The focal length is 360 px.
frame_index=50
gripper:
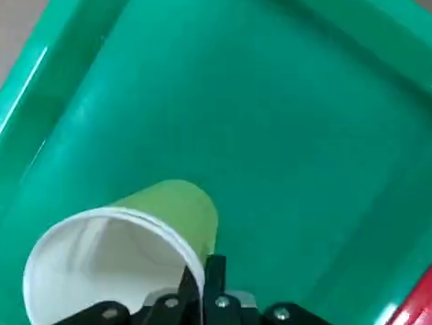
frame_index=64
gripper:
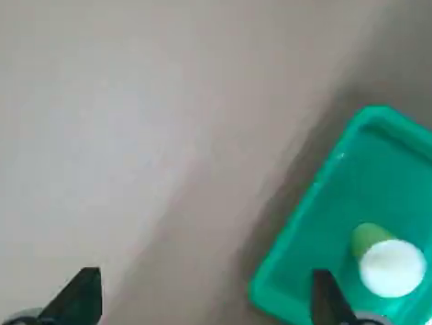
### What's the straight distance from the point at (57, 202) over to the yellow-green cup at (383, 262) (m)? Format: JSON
{"result_m": 0.426}

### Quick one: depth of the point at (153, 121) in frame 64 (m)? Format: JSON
{"result_m": 0.480}

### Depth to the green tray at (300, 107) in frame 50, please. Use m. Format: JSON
{"result_m": 0.230}

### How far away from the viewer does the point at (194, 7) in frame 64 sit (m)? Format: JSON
{"result_m": 0.445}

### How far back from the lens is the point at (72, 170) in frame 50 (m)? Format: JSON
{"result_m": 0.236}

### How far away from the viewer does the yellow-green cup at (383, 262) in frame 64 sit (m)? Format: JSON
{"result_m": 0.387}

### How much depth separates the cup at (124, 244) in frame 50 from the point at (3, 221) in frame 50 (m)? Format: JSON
{"result_m": 0.052}

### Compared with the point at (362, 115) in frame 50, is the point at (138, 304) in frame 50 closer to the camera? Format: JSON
{"result": true}

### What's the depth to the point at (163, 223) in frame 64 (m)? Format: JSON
{"result_m": 0.496}

